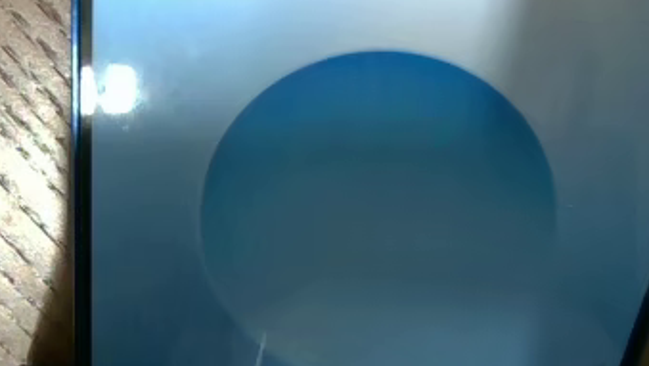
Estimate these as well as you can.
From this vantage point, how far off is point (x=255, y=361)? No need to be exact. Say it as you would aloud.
four inches
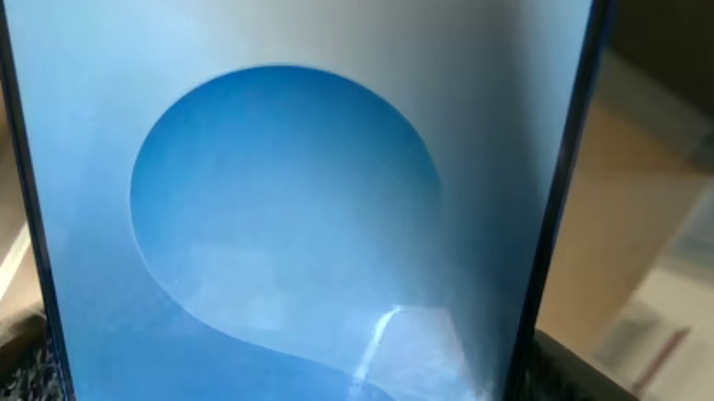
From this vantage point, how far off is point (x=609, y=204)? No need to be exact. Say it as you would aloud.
thirty-nine inches
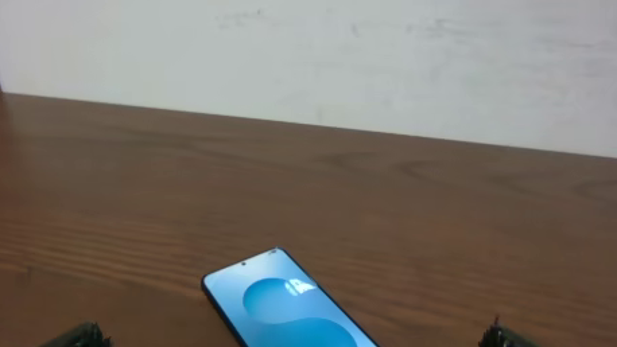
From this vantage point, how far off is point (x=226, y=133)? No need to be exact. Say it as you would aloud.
twenty-three inches
